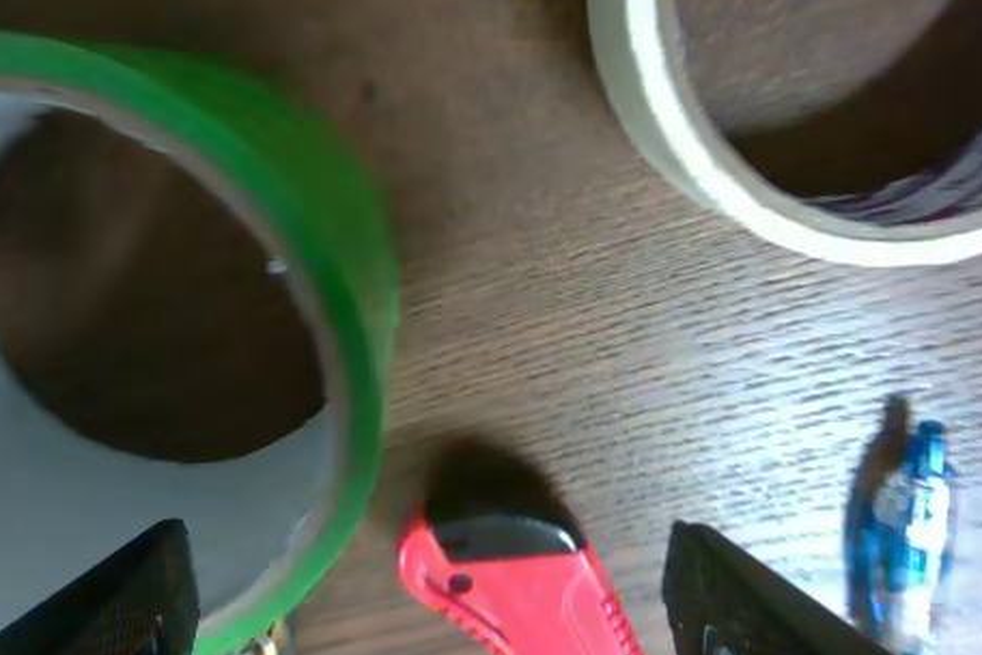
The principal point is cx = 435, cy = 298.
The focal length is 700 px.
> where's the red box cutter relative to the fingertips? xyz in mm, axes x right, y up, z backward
(19, -25, -45)
